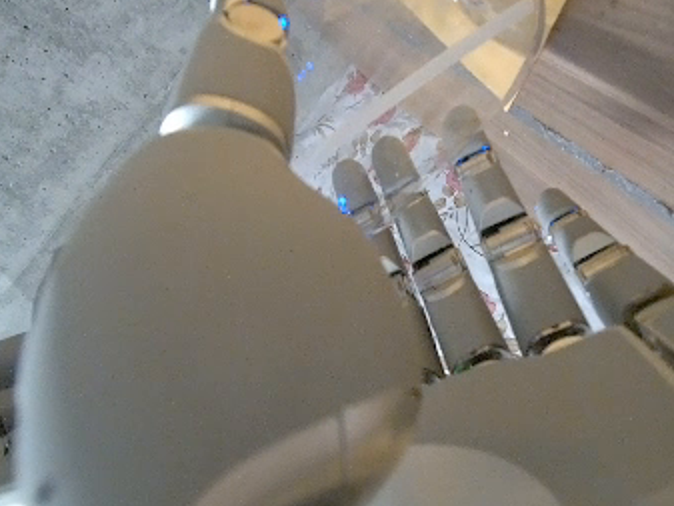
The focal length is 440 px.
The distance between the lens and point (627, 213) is 10.2 in.
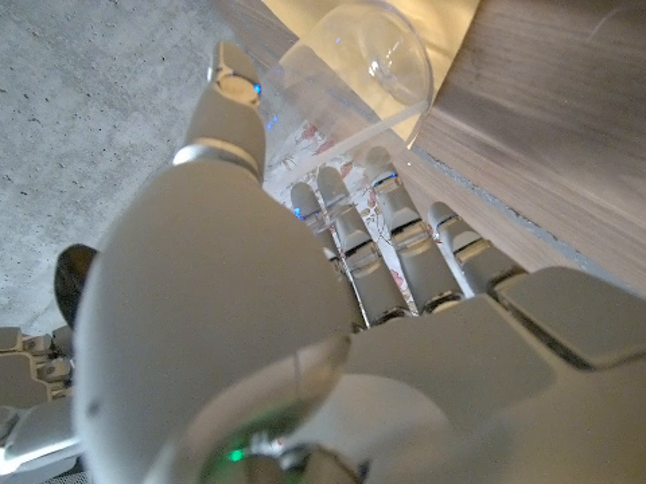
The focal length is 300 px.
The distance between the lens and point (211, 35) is 27.4 in.
